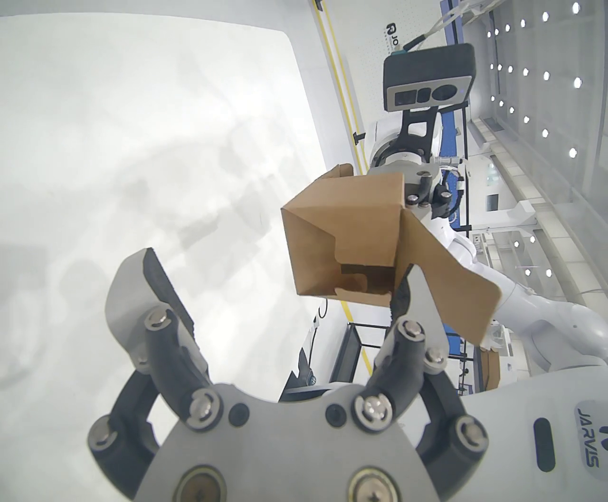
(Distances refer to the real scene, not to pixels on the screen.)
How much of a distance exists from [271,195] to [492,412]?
522mm

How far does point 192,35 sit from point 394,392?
1.427ft

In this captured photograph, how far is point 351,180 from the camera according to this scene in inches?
7.39

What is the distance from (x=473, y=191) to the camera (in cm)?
524.3

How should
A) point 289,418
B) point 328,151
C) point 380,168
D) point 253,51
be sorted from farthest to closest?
point 328,151 → point 253,51 → point 380,168 → point 289,418

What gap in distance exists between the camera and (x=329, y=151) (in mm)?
2202

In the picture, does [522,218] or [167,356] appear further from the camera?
[522,218]

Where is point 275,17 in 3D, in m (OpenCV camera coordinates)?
(-0.109, -1.701, 1.522)

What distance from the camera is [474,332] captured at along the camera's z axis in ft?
0.363

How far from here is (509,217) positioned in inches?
185.47

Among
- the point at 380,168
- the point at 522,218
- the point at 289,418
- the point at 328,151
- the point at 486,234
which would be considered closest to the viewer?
the point at 289,418

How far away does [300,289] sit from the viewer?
0.650 feet

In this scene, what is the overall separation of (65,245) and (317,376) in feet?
6.373

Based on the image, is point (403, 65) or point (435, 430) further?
point (403, 65)

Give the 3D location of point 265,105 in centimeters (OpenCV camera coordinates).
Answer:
(-4.7, -28.2, 42.0)

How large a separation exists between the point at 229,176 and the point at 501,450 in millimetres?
564

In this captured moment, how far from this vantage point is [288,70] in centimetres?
49.0

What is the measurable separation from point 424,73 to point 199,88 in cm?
27.8

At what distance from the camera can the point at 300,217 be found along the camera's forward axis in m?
0.161

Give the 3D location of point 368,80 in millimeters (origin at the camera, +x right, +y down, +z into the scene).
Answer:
(843, -1879, 2359)

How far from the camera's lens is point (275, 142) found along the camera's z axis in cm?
44.5

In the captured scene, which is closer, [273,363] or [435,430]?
[435,430]

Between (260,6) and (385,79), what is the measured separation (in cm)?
194.2
